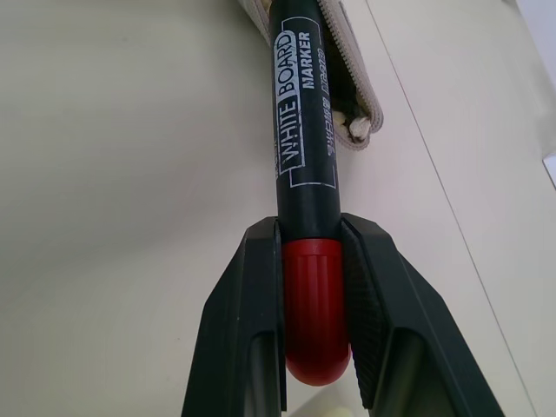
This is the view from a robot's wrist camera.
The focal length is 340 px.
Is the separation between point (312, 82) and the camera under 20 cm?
yes
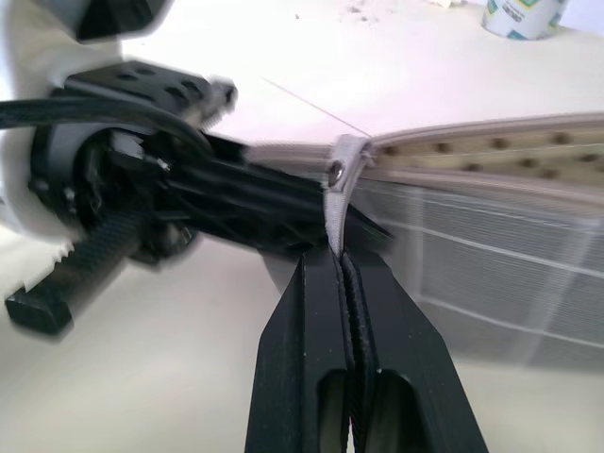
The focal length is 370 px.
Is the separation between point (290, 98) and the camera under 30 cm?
no
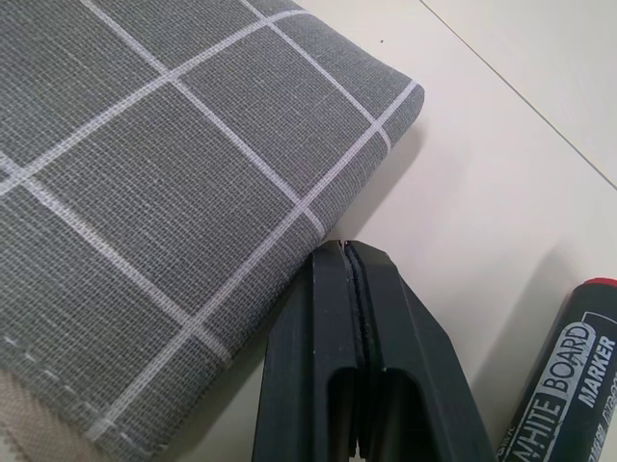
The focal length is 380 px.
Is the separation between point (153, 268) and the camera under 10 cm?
yes
